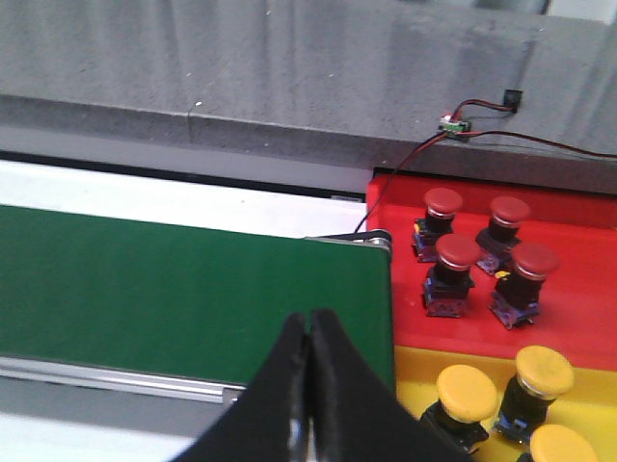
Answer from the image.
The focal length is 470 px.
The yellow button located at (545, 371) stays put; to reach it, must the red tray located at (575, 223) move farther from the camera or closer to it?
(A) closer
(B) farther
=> A
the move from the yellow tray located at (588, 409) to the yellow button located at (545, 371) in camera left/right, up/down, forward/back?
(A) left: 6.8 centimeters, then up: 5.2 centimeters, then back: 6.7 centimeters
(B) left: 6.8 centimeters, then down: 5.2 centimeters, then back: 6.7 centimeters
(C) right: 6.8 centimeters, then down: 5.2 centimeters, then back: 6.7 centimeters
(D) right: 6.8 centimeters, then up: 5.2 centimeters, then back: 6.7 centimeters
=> A
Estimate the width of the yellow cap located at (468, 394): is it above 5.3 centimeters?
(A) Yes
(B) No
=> B
